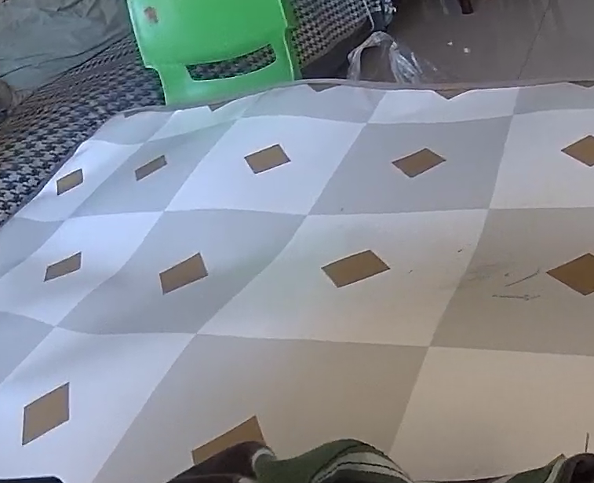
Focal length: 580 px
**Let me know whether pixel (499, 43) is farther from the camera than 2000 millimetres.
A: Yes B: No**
B

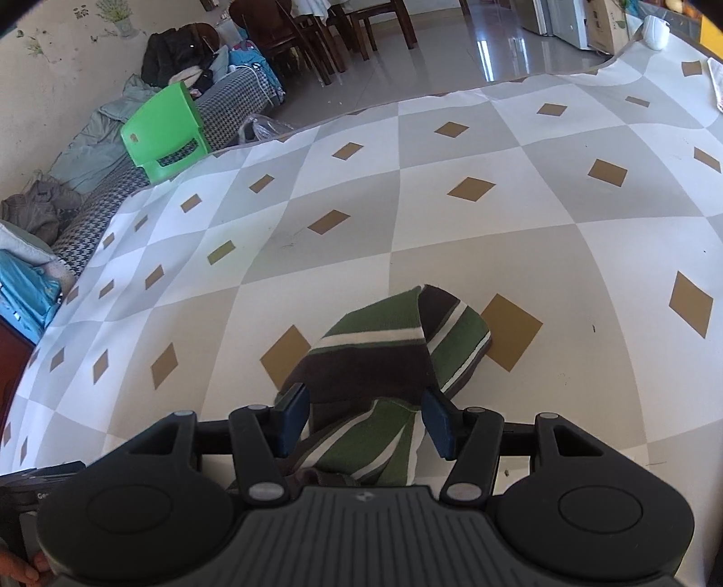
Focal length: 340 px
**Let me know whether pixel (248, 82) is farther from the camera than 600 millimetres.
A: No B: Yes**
B

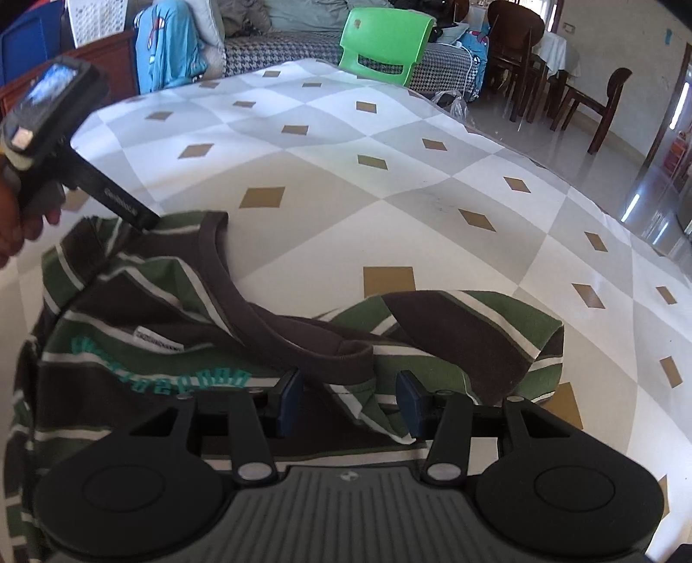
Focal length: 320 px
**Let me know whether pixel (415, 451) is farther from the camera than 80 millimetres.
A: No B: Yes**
B

